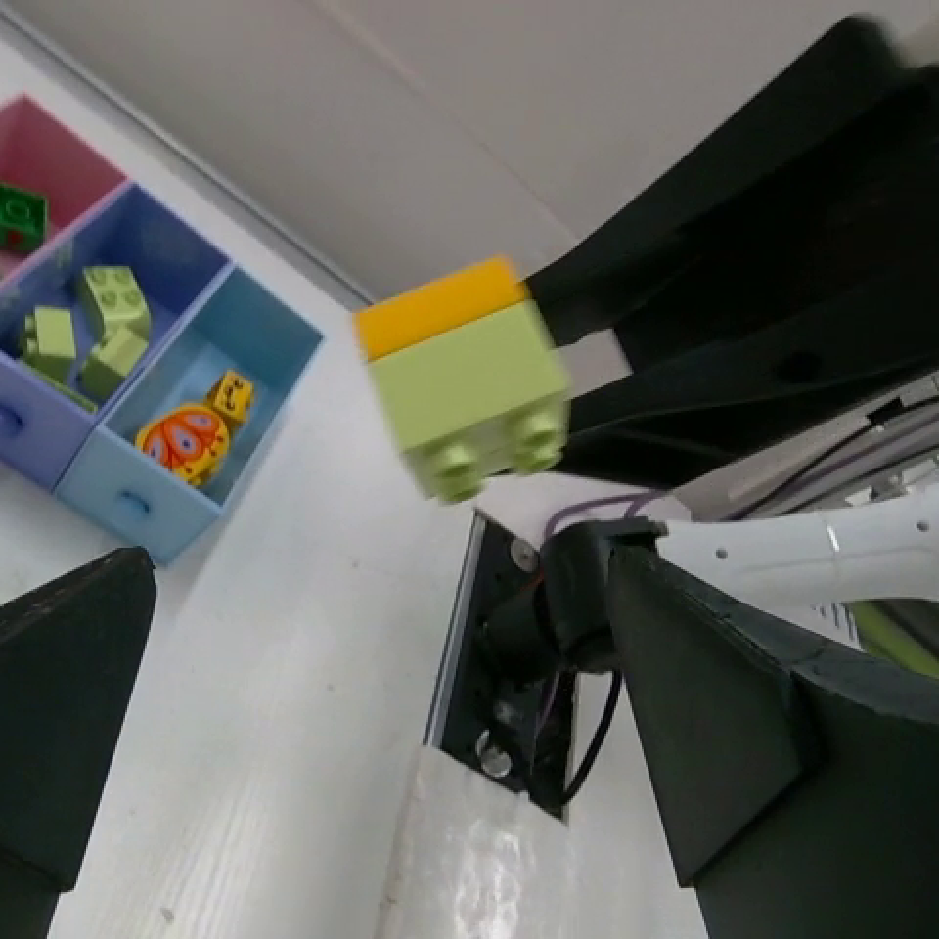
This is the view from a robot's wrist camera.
Drawing a vertical line through the dark green lego seen at (14, 225), how many of the pale green brick seen at (474, 396) and the dark green lego seen at (14, 225) lie strictly to its left in the picture: none or one? none
The arm sets a ruler down so it separates the pale green brick seen at (474, 396) from the dark green lego seen at (14, 225). Which side of the ruler is the dark green lego seen at (14, 225) on in the image, right or left? left
If a background remover erased everything farther away than the nearer of the pale green brick seen at (474, 396) and the dark green lego seen at (14, 225), would the pale green brick seen at (474, 396) survive? yes
